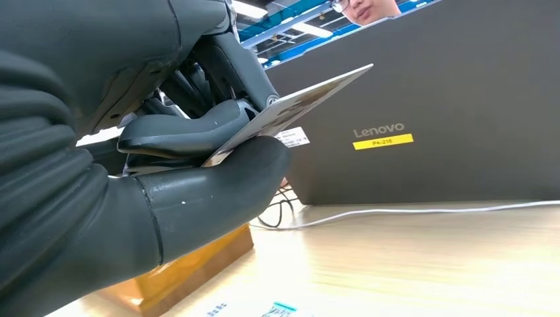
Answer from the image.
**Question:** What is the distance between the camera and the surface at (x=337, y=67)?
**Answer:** approx. 32.0 centimeters

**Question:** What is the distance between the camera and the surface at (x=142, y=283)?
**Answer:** approx. 25.4 centimeters

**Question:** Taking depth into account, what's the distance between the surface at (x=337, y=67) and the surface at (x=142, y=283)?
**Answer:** approx. 29.4 centimeters

